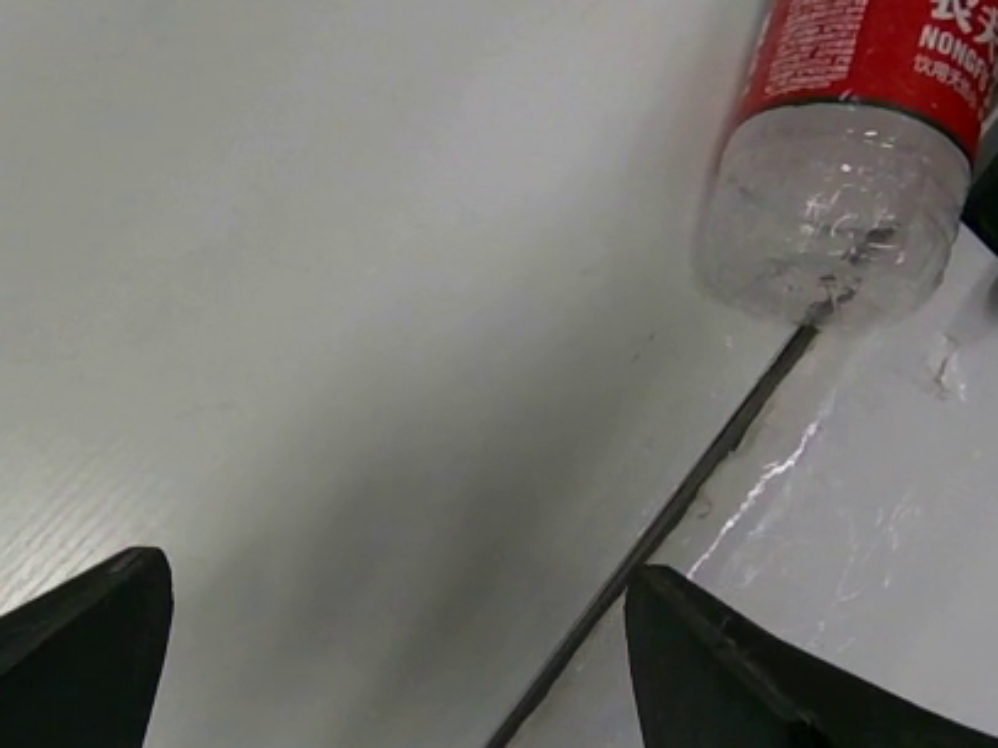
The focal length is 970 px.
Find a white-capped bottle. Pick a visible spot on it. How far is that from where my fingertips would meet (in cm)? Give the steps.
Where the fingertips would meet: at (392, 580), depth ≈ 14.9 cm
White-capped bottle: at (842, 182), depth ≈ 23.9 cm
Ahead = object depth - fingertip depth = 23.9 - 14.9 = 9.0 cm
Right of the fingertips ≈ 10.8 cm
Down from the fingertips ≈ -8.9 cm
Distance = √(ahead² + right² + down²) = √(9.0² + 10.8² + (-8.9)²) = 16.6 cm
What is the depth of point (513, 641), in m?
0.260
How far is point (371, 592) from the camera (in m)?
0.254
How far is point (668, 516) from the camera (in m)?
0.273
